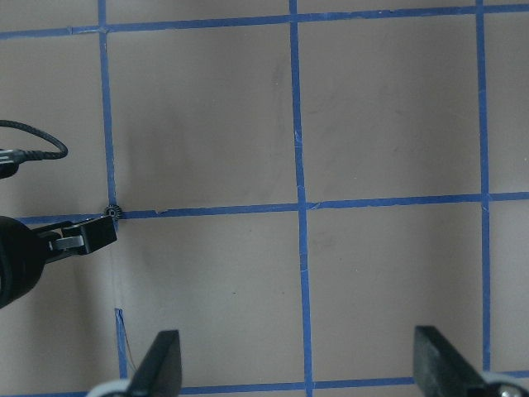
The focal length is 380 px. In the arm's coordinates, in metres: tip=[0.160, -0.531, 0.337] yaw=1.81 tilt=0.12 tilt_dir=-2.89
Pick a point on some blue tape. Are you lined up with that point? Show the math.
Blue tape: pixel (120, 322)
Where the gripper would land: (277, 245)
Error right in the image ≈ -0.210 m
Error up in the image ≈ -0.099 m
Image right, in the arm's axes = (cos(yaw), sin(yaw)) = (cos(1.81), sin(1.81)) = (-0.237, 0.972)
Image up, in the arm's axes = (-sin(yaw), cos(yaw)) = (-0.972, -0.237)
Move = error right × image right + error up × image up = -0.210 × (-0.237, 0.972) + (-0.099) × (-0.972, -0.237) = (0.146, -0.181) m
Goal = tip + move = (0.160, -0.531) + (0.146, -0.181) = (0.306, -0.712) m
Length of the move = √(0.146² + (-0.181)²) = 0.233 m
Lined up (within 0.02 m)? 0.233 ≥ 0.02, so no
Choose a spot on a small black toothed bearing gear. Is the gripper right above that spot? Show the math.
Small black toothed bearing gear: pixel (112, 208)
Where the gripper would land: (277, 245)
Error right in the image ≈ -0.212 m
Error up in the image ≈ 0.053 m
Image right, in the arm's axes = (cos(yaw), sin(yaw)) = (cos(1.81), sin(1.81)) = (-0.237, 0.972)
Image up, in the arm's axes = (-sin(yaw), cos(yaw)) = (-0.972, -0.237)
Move = error right × image right + error up × image up = -0.212 × (-0.237, 0.972) + 0.053 × (-0.972, -0.237) = (-0.001, -0.219) m
Goal = tip + move = (0.160, -0.531) + (-0.001, -0.219) = (0.159, -0.750) m
Length of the move = √((-0.001)² + (-0.219)²) = 0.219 m
Lined up (within 0.02 m)? 0.219 ≥ 0.02, so no
